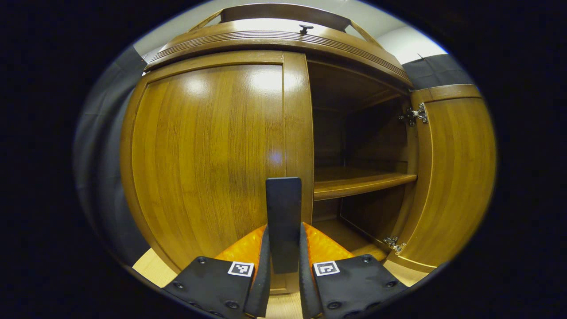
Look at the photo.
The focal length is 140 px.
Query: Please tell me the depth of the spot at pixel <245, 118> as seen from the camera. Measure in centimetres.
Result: 14.0cm
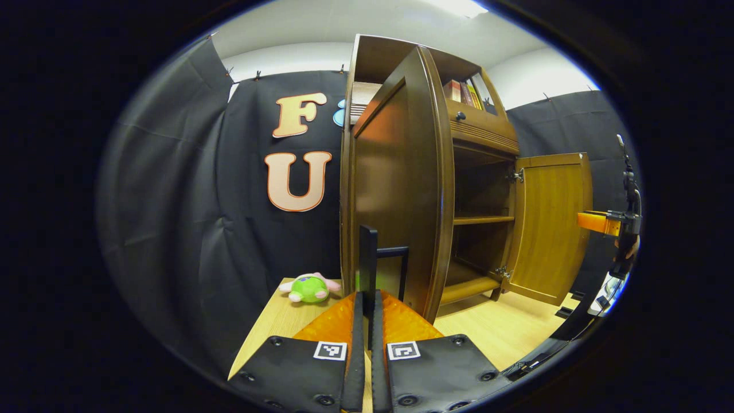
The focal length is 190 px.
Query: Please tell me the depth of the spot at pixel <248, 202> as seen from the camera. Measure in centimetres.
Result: 78.3cm
